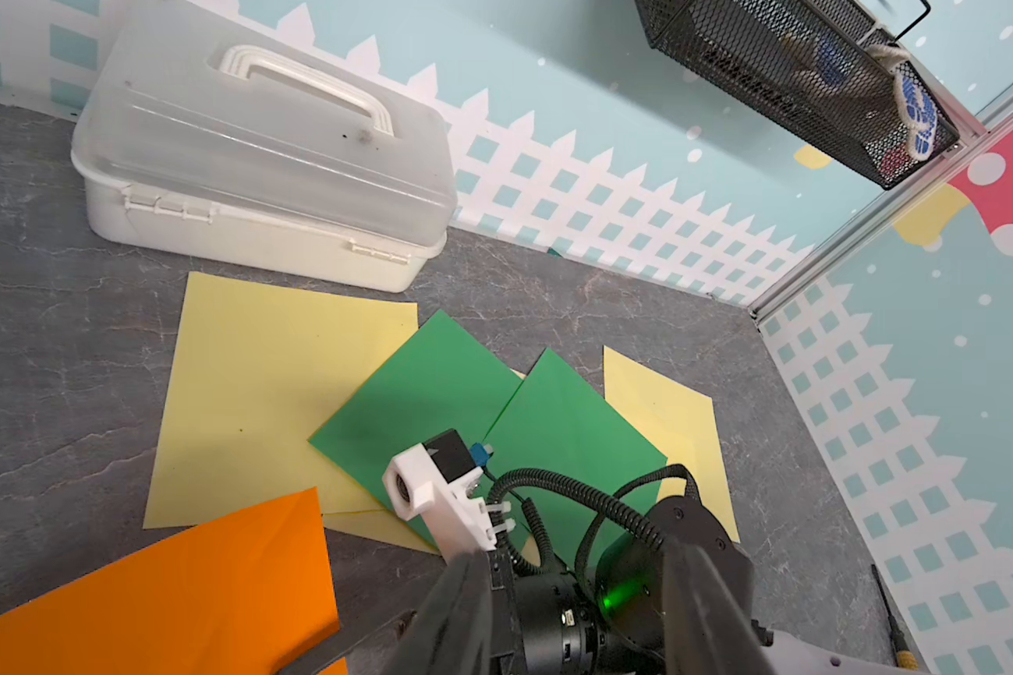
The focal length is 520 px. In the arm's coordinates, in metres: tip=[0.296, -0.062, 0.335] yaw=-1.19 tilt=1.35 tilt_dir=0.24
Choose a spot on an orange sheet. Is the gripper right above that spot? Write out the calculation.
Orange sheet: pixel (138, 623)
Spot straight below the gripper: below the image
Error right in the image ~ -0.079 m
Error up in the image ~ 0.040 m
Image right, in the arm's axes = (cos(yaw), sin(yaw)) = (cos(-1.19), sin(-1.19)) = (0.372, -0.928)
Image up, in the arm's axes = (-sin(yaw), cos(yaw)) = (0.928, 0.372)
Move = error right * image right + error up * image up = -0.079 * (0.372, -0.928) + 0.040 * (0.928, 0.372) = (0.008, 0.088) m
Target = tip + move = (0.296, -0.062) + (0.008, 0.088) = (0.304, 0.026) m
Length of the move = sqrt(0.008**2 + 0.088**2) = 0.088 m
Lined up (within 0.02 m)? 0.088 >= 0.02, so no
